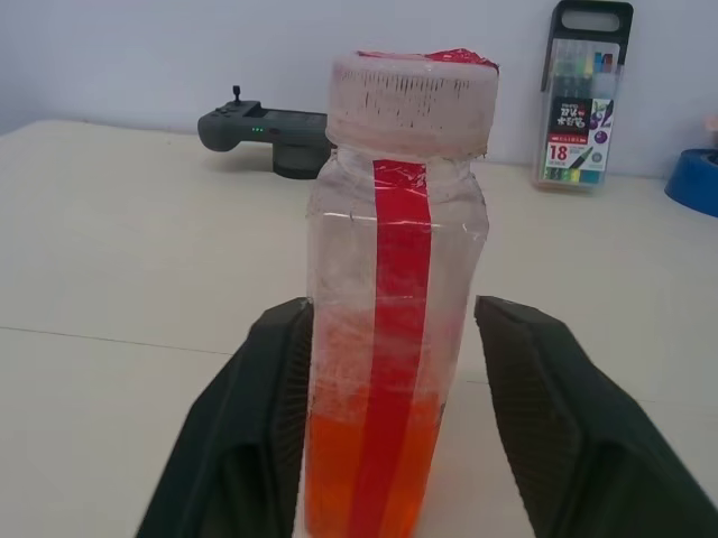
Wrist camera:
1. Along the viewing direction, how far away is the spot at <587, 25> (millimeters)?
It's roughly 461 millimeters from the lens.
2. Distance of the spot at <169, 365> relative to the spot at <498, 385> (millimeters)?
I'd say 179 millimeters.
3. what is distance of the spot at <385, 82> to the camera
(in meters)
I'd say 0.081 meters.
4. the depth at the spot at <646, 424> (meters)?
Approximately 0.063 meters.
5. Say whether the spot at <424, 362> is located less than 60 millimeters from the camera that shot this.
Nope
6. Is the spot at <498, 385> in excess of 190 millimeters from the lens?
Nope
